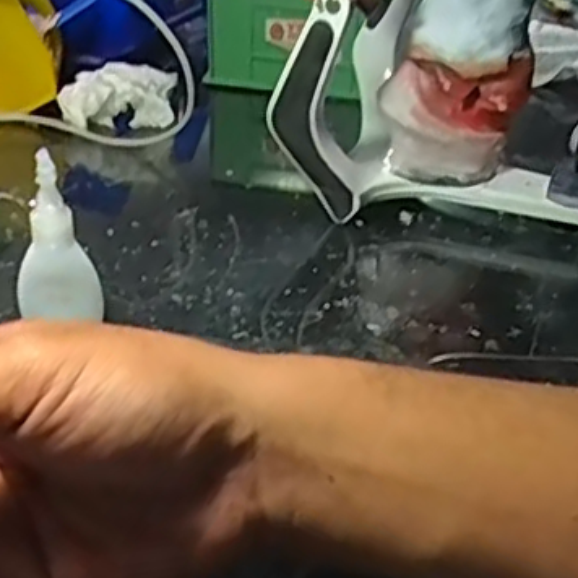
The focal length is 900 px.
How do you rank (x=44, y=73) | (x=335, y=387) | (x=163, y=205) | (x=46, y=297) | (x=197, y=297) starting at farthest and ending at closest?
(x=44, y=73)
(x=163, y=205)
(x=197, y=297)
(x=46, y=297)
(x=335, y=387)

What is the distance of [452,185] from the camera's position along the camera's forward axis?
52.2cm

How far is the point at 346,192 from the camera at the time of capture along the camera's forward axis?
1.660 feet

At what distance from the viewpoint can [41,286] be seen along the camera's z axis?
395 millimetres

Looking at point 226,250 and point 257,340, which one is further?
point 226,250

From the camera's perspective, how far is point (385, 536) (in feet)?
0.84

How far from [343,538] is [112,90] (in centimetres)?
43.0

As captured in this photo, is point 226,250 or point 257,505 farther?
point 226,250

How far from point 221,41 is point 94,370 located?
51.0cm

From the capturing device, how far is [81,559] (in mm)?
245

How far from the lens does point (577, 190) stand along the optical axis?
50.3 centimetres

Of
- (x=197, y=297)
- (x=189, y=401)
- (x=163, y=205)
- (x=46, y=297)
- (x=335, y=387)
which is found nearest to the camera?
(x=189, y=401)

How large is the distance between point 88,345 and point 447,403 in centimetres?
10.4

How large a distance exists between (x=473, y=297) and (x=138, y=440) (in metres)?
0.27

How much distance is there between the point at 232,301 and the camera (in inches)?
17.84

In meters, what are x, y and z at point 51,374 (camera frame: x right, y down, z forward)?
(-0.058, 0.021, 0.222)

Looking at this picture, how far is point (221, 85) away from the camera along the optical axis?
0.71 m

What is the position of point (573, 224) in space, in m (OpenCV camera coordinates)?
(0.162, -0.036, 0.512)

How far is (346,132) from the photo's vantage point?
28.47 inches

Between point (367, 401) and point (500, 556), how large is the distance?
0.196 feet

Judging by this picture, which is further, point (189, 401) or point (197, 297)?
point (197, 297)

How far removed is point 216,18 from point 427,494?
1.676 feet

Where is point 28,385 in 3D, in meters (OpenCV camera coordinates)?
(-0.063, 0.023, 0.220)
